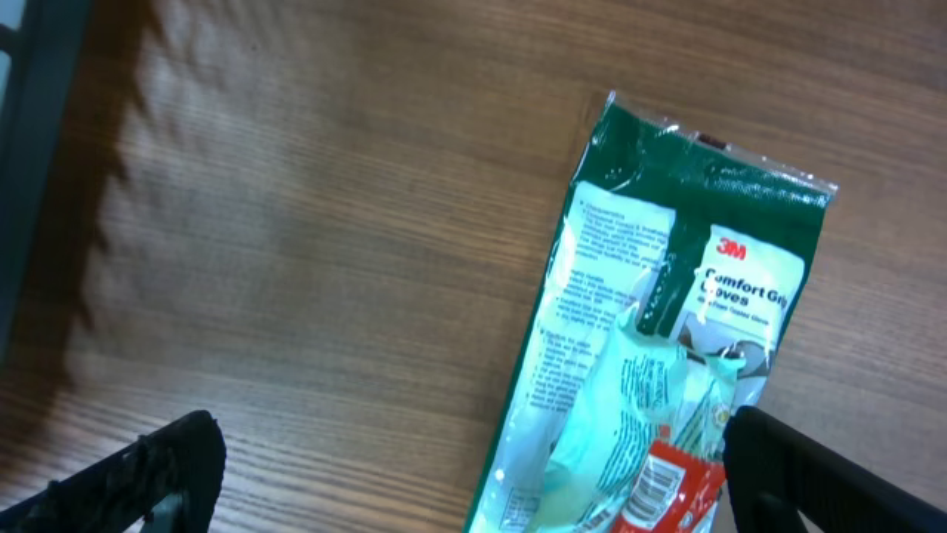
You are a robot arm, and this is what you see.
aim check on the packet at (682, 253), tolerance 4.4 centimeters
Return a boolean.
False

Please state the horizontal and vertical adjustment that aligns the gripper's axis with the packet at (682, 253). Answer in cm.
10.5 centimeters right and 2.8 centimeters down.

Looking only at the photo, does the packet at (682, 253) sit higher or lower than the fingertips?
Higher.

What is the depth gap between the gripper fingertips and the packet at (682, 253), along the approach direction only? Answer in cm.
14.9 centimeters.

